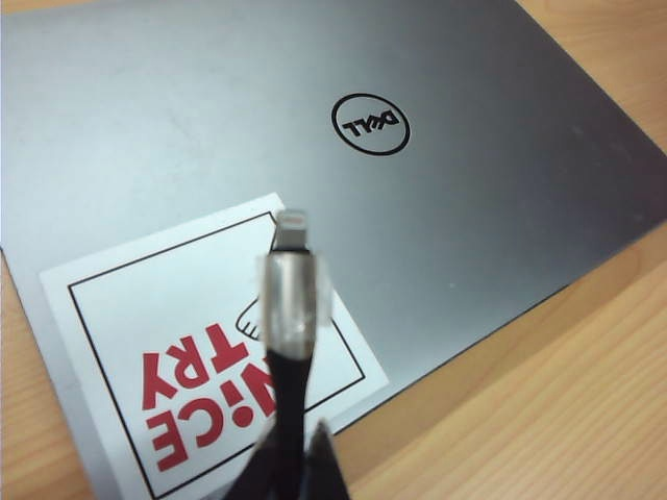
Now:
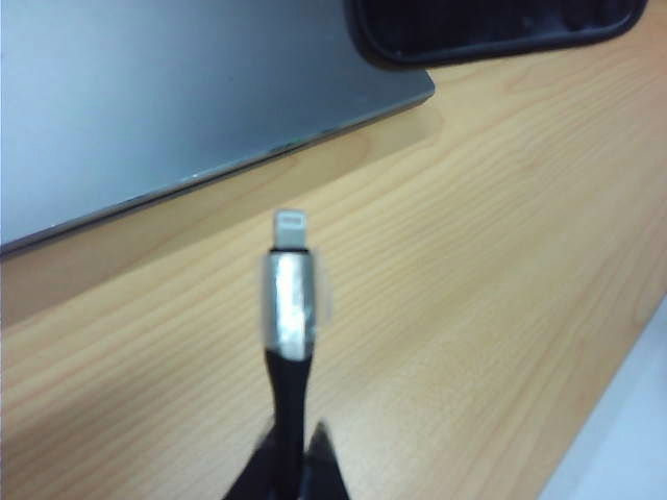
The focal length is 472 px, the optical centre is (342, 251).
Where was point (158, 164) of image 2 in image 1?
[491, 306]
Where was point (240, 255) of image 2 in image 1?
[552, 379]
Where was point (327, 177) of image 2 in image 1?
[610, 295]
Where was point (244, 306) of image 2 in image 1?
[566, 430]
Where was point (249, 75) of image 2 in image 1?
[539, 214]
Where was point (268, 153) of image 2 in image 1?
[569, 284]
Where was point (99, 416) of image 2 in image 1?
out of view
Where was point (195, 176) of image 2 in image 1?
[519, 313]
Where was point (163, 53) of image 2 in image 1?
[474, 209]
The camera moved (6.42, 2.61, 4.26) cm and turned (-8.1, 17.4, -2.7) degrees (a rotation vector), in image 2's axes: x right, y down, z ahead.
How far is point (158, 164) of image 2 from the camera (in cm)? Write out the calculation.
Match in image 1: (491, 306)
Lens distortion: small
Corrected for the turn = (491, 306) rotated by (8.1, -17.4, 2.7) degrees = (341, 241)
Disparity in x = 341 - 158 = 183 px
Pixels from centre = 341 - 342 = -1 px
Depth = (focal length · move right - pixels from centre · move ahead) / disparity = (472 · 6.42 - (-1) · 4.26) / 183 = (3030.24 - (-4.26)) / 183 = 3034.5 / 183 = 16.6 cm
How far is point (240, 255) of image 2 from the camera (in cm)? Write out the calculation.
Match in image 1: (552, 379)
Lens distortion: small
Corrected for the turn = (552, 379) rotated by (8.1, -17.4, 2.7) degrees = (389, 308)
Disparity in x = 389 - 240 = 149 px
Pixels from centre = 389 - 342 = 47 px
Depth = (focal length · move right - pixels from centre · move ahead) / disparity = (472 · 6.42 - 47 · 4.26) / 149 = (3030.24 - 200.22) / 149 = 2830.02 / 149 = 19.0 cm
